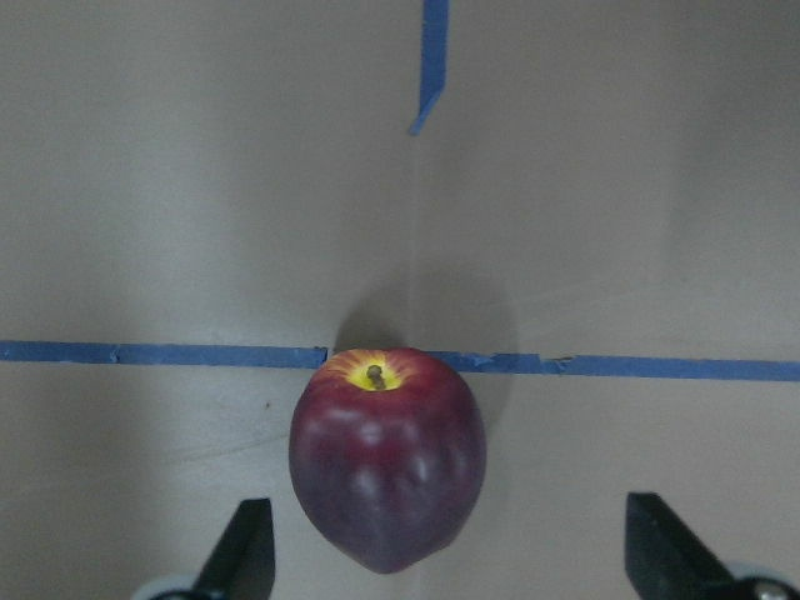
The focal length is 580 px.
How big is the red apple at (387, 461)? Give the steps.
Physical span: about 8.5 cm
Endpoints: (382, 350), (392, 571)
Span in the image = sqrt((392 - 382)^2 + (571 - 350)^2) = 221 px
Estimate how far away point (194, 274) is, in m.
0.251
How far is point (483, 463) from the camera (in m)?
0.222
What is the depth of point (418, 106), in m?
0.232
